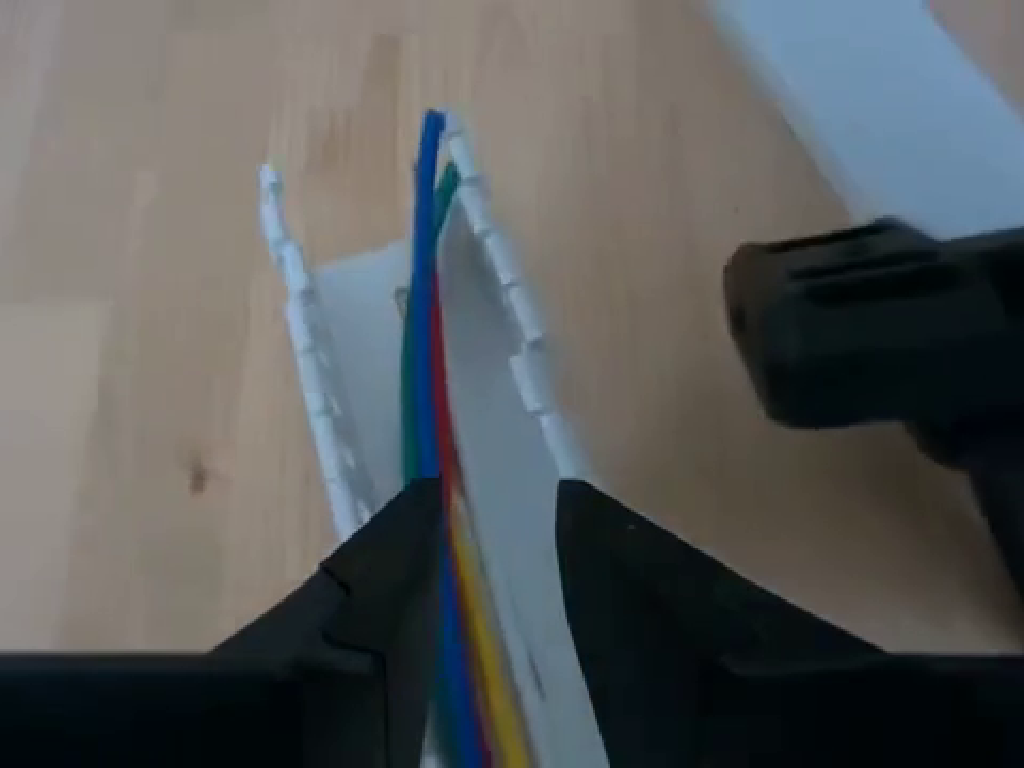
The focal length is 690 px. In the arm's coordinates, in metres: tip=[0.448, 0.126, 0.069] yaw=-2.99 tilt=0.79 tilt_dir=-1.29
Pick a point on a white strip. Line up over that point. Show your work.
White strip: at (931, 156)
Going straight down, the gripper lands at: (519, 576)
Offset right in the image ≈ 0.121 m
Offset up in the image ≈ 0.112 m
Image right, in the arm's axes = (cos(yaw), sin(yaw)) = (cos(-2.99), sin(-2.99)) = (-0.989, -0.151)
Image up, in the arm's axes = (-sin(yaw), cos(yaw)) = (0.151, -0.989)
Move = offset right * image right + offset up * image up = 0.121 * (-0.989, -0.151) + 0.112 * (0.151, -0.989) = (-0.103, -0.129) m
New position = tip + move = (0.448, 0.126) + (-0.103, -0.129) = (0.345, -0.003) m
Length of the move = sqrt((-0.103)^2 + (-0.129)^2) = 0.165 m
Already lined up (within 0.02 m)? 0.165 >= 0.02, so no
